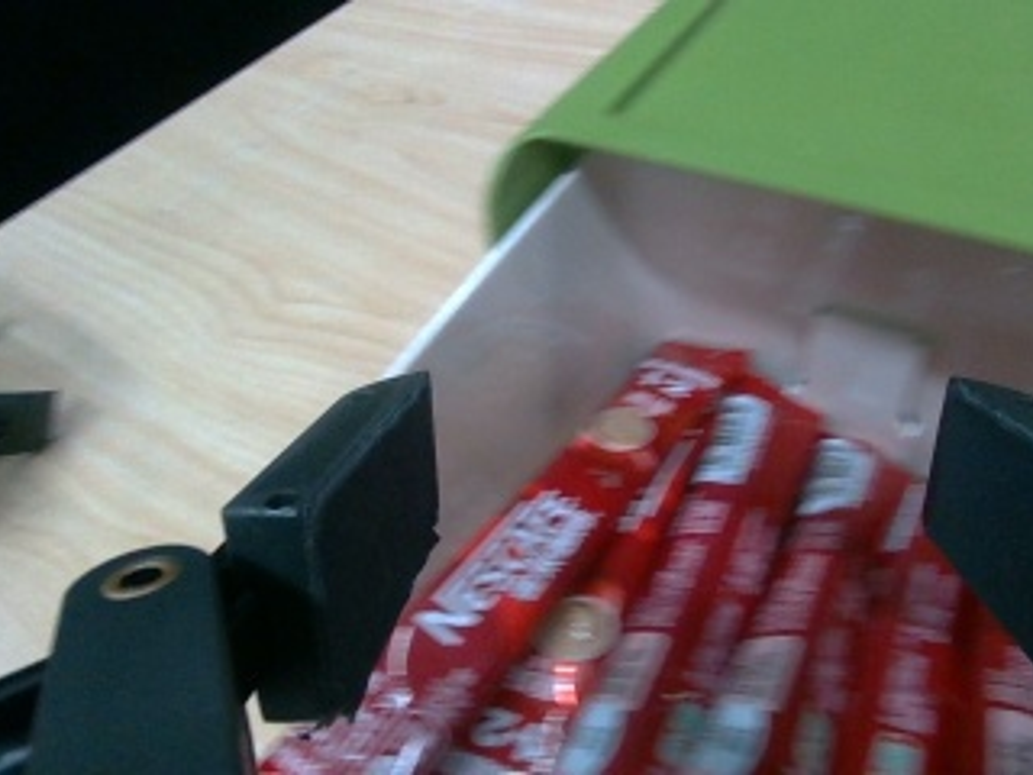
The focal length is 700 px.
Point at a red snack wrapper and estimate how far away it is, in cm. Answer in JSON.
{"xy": [753, 466], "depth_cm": 16.9}
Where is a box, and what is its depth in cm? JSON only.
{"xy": [895, 269], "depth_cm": 14.7}
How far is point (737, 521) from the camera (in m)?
0.156
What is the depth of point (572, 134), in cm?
13.9
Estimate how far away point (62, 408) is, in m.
0.291
